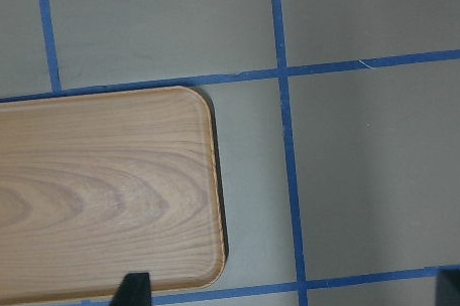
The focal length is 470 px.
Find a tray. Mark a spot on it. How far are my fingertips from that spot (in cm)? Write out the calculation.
Where the fingertips would meet: pixel (290, 282), depth ≈ 16.0 cm
Tray: pixel (69, 194), depth ≈ 51.4 cm
Ahead = object depth - fingertip depth = 51.4 - 16.0 = 35.4 cm
Right of the fingertips ≈ -21.5 cm
Down from the fingertips ≈ 3.0 cm
Straight-line distance = √(ahead² + right² + down²) = √(35.4² + (-21.5)² + 3.0²) = 41.5 cm
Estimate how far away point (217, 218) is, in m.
0.517
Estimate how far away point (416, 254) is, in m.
0.525
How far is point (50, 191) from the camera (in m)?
0.513
